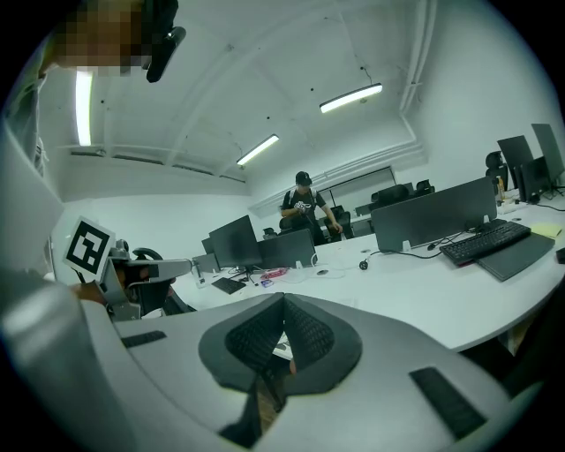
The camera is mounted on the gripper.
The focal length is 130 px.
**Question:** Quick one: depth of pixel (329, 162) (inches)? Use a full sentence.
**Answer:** Pixel (329, 162) lies at roughly 124.2 inches from the camera.

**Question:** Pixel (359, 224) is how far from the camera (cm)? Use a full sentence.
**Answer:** Pixel (359, 224) sits 302.0 centimeters from the camera.

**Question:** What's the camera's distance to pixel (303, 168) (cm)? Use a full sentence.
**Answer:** Pixel (303, 168) is at a depth of 353.0 centimeters.

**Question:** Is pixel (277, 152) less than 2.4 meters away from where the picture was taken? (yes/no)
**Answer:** no

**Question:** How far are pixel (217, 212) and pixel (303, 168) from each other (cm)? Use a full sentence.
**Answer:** The distance of pixel (217, 212) from pixel (303, 168) is about 267.0 centimeters.

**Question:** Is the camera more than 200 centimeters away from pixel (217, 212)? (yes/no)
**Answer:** yes

